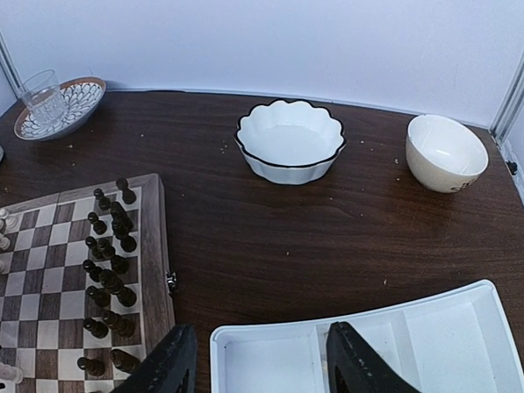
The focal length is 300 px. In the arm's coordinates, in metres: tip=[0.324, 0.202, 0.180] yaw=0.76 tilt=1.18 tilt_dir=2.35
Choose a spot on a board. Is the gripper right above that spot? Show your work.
Board: pixel (35, 304)
Going straight down, the gripper lands at: (272, 382)
Offset right in the image ~ -0.242 m
Offset up in the image ~ 0.044 m
Image right, in the arm's axes = (cos(yaw), sin(yaw)) = (cos(0.76), sin(0.76)) = (0.725, 0.689)
Image up, in the arm's axes = (-sin(yaw), cos(yaw)) = (-0.689, 0.725)
Move = offset right * image right + offset up * image up = -0.242 * (0.725, 0.689) + 0.044 * (-0.689, 0.725) = (-0.206, -0.135) m
Goal = tip + move = (0.324, 0.202) + (-0.206, -0.135) = (0.118, 0.067) m
Length of the move = sqrt((-0.206)**2 + (-0.135)**2) = 0.246 m
Lined up (within 0.02 m)? 0.246 >= 0.02, so no
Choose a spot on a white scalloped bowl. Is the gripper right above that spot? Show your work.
White scalloped bowl: pixel (290, 142)
Going straight down, the gripper lands at: (272, 382)
Offset right in the image ~ 0.036 m
Offset up in the image ~ 0.297 m
Image right, in the arm's axes = (cos(yaw), sin(yaw)) = (cos(0.76), sin(0.76)) = (0.725, 0.689)
Image up, in the arm's axes = (-sin(yaw), cos(yaw)) = (-0.689, 0.725)
Move = offset right * image right + offset up * image up = 0.036 * (0.725, 0.689) + 0.297 * (-0.689, 0.725) = (-0.179, 0.240) m
Goal = tip + move = (0.324, 0.202) + (-0.179, 0.240) = (0.145, 0.442) m
Length of the move = sqrt((-0.179)**2 + 0.240**2) = 0.299 m
Lined up (within 0.02 m)? 0.299 >= 0.02, so no
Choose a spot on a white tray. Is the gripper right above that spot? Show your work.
White tray: pixel (448, 342)
Going straight down, the gripper lands at: (272, 382)
Offset right in the image ~ 0.173 m
Offset up in the image ~ 0.012 m
Image right, in the arm's axes = (cos(yaw), sin(yaw)) = (cos(0.76), sin(0.76)) = (0.725, 0.689)
Image up, in the arm's axes = (-sin(yaw), cos(yaw)) = (-0.689, 0.725)
Move = offset right * image right + offset up * image up = 0.173 * (0.725, 0.689) + 0.012 * (-0.689, 0.725) = (0.117, 0.128) m
Goal = tip + move = (0.324, 0.202) + (0.117, 0.128) = (0.441, 0.330) m
Length of the move = sqrt(0.117**2 + 0.128**2) = 0.173 m
Lined up (within 0.02 m)? 0.173 >= 0.02, so no
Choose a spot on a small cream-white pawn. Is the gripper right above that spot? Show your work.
Small cream-white pawn: pixel (3, 241)
Going straight down, the gripper lands at: (272, 382)
Offset right in the image ~ -0.327 m
Offset up in the image ~ 0.112 m
Image right, in the arm's axes = (cos(yaw), sin(yaw)) = (cos(0.76), sin(0.76)) = (0.725, 0.689)
Image up, in the arm's axes = (-sin(yaw), cos(yaw)) = (-0.689, 0.725)
Move = offset right * image right + offset up * image up = -0.327 * (0.725, 0.689) + 0.112 * (-0.689, 0.725) = (-0.314, -0.144) m
Goal = tip + move = (0.324, 0.202) + (-0.314, -0.144) = (0.010, 0.058) m
Length of the move = sqrt((-0.314)**2 + (-0.144)**2) = 0.345 m
Lined up (within 0.02 m)? 0.345 >= 0.02, so no
